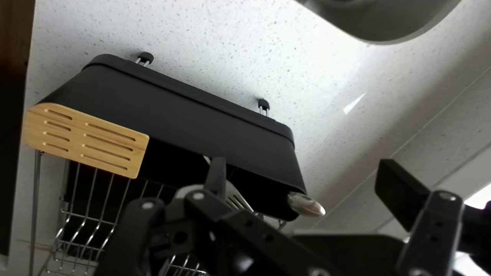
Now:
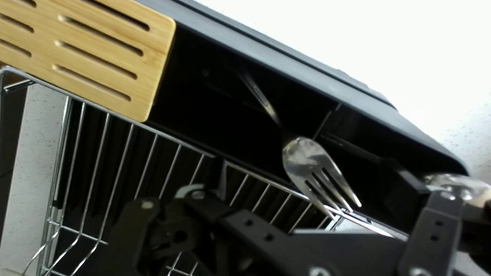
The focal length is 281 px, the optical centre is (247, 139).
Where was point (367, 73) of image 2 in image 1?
[282, 100]
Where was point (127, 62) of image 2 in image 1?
[124, 153]
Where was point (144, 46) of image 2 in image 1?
[133, 147]
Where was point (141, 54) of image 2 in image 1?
[131, 150]
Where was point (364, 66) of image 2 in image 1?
[280, 96]
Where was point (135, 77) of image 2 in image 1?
[129, 160]
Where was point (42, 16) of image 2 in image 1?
[74, 134]
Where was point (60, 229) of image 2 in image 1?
[71, 215]
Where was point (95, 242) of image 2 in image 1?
[98, 222]
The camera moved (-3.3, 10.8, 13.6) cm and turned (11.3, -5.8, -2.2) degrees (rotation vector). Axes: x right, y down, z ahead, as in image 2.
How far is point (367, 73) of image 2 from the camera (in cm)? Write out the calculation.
Same point in image 1: (282, 100)
Lens distortion: small
With the camera's turn undone = (282, 100) rotated by (-11.3, 5.8, 2.2) degrees = (311, 157)
Parallax in y = 157 - 73 = 84 px
Pixels from centre = 157 - 139 = 18 px
Depth = (focal length * move down - pixels from centre * move ahead) / parallax = (281 * 10.8 - 18 * 13.6) / 84 = (3034.8 - 244.8) / 84 = 2790 / 84 = 33.2 cm
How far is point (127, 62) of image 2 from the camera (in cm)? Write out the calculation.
Same point in image 1: (124, 153)
Lens distortion: small
With the camera's turn undone = (124, 153) rotated by (-11.3, 5.8, 2.2) degrees = (152, 204)
Parallax in y = 204 - 62 = 142 px
Pixels from centre = 204 - 139 = 65 px
Depth = (focal length * move down - pixels from centre * move ahead) / parallax = (281 * 10.8 - 65 * 13.6) / 142 = (3034.8 - 884) / 142 = 2150.8 / 142 = 15.1 cm
